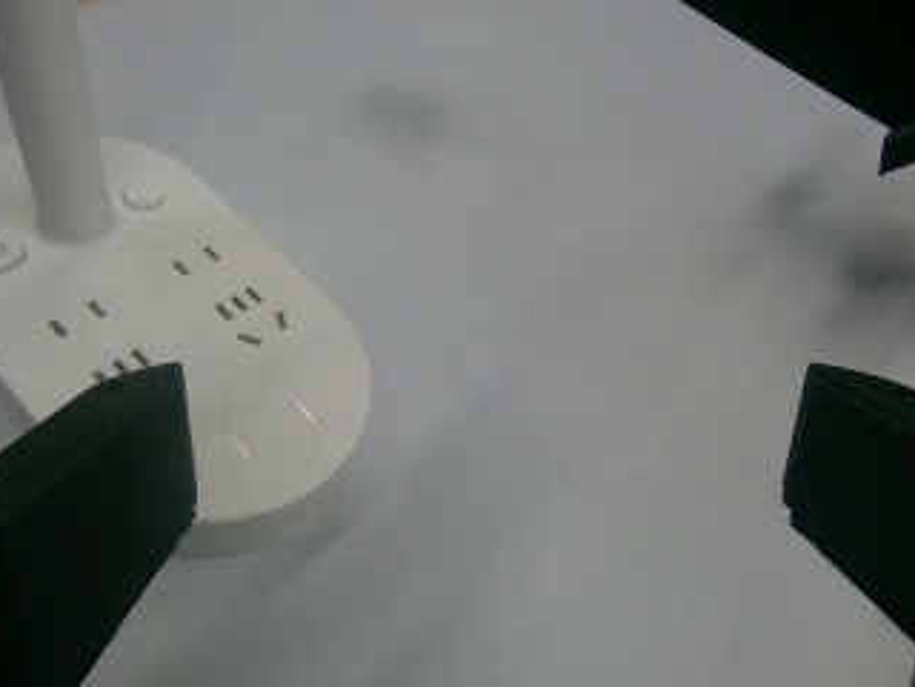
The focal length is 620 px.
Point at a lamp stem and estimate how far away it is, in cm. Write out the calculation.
Position in the image: (41, 115)
Opposite edges: (12, 128), (89, 105)
Size in the image = sqrt((89 - 12)^2 + (128 - 105)^2) = 80 px
Real size ≈ 2.4 cm
Depth = focal length * real size / size in the image = 620 * 2.4 / 80 = 18.6 cm
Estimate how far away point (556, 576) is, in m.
0.222
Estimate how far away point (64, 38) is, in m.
0.162
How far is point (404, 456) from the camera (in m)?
0.235
